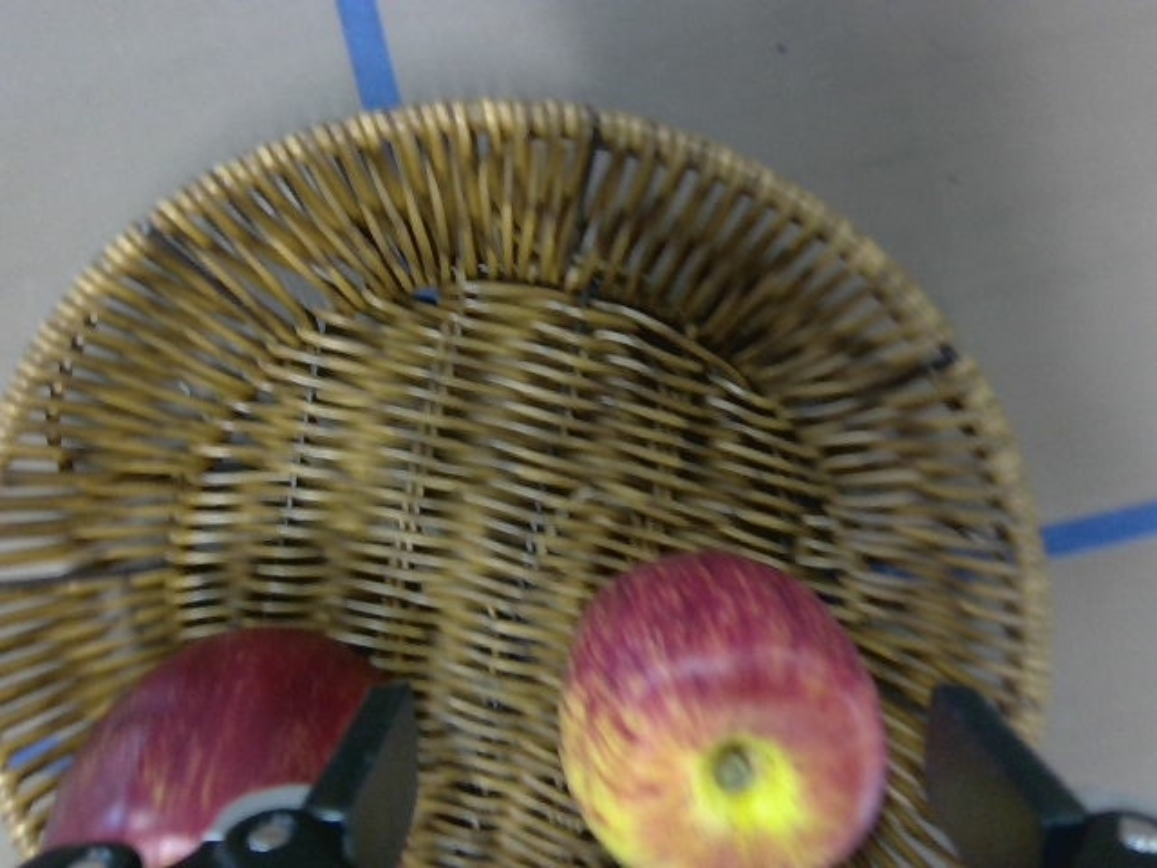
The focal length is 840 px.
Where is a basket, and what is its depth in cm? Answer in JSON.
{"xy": [541, 163], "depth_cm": 18.0}
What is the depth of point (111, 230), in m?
0.21
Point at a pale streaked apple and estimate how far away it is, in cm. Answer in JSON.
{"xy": [722, 733], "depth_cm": 16.2}
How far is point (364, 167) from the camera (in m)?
0.17
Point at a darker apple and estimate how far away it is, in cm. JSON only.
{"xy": [201, 758], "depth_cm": 15.5}
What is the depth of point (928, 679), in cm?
21.2
